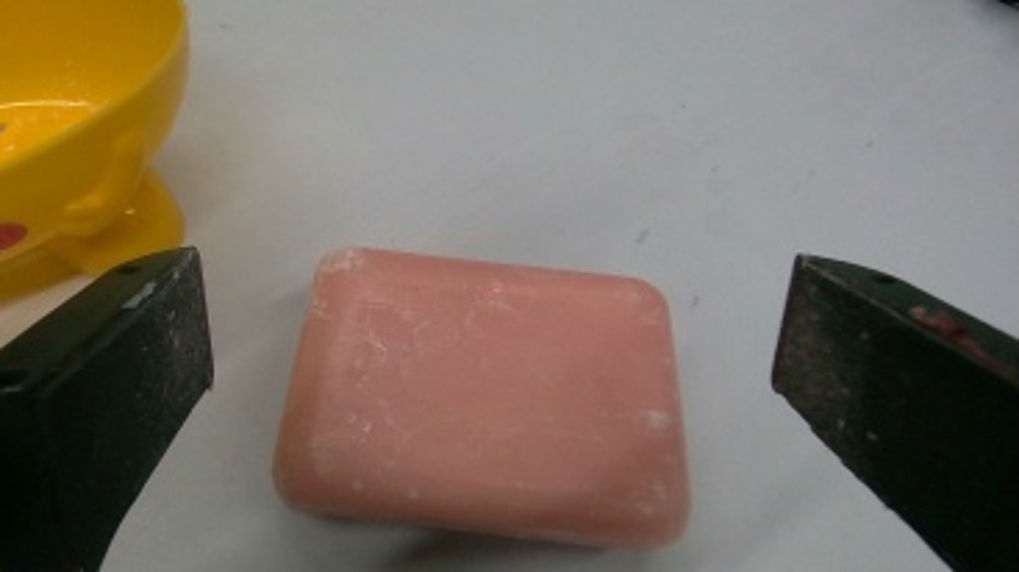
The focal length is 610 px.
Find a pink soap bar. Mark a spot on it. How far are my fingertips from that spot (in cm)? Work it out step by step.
Where the fingertips would meet: at (482, 279), depth: about 11.4 cm
Pink soap bar: at (481, 412), depth: about 11.0 cm
Ahead = object depth - fingertip depth = 11.0 - 11.4 = -0.4 cm
Right of the fingertips: about 0.0 cm
Down from the fingertips: about 2.4 cm
Distance = sqrt(ahead^2 + right^2 + down^2) = sqrt((-0.4)^2 + 0.0^2 + 2.4^2) = 2.4 cm
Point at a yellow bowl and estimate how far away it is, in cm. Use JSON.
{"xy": [15, 51], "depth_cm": 14.7}
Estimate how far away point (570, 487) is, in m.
0.10
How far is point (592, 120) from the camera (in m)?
0.19
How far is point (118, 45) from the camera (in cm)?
14.4
